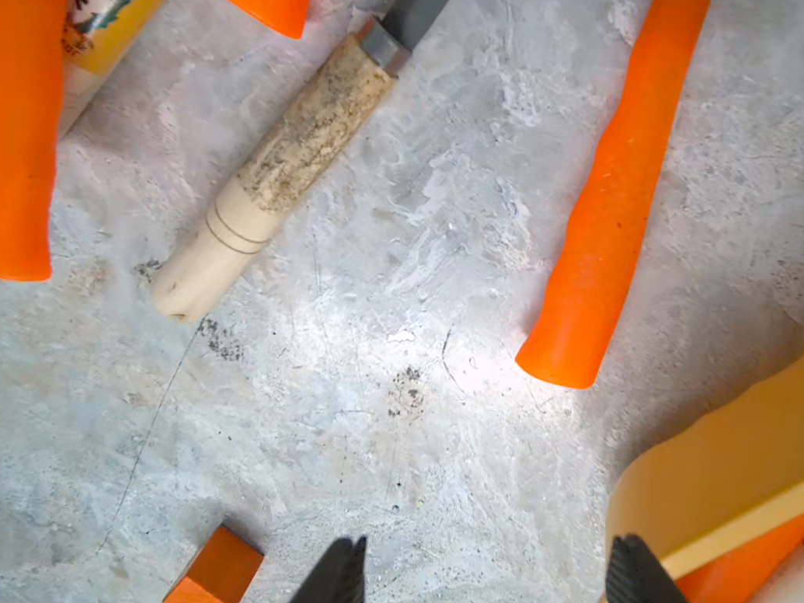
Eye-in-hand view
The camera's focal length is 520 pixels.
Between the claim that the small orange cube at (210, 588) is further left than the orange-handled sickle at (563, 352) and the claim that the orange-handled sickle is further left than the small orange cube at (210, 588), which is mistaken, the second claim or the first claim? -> the second claim
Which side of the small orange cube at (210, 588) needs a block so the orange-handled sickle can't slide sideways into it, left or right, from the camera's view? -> right
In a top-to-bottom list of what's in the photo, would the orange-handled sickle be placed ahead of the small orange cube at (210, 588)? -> yes
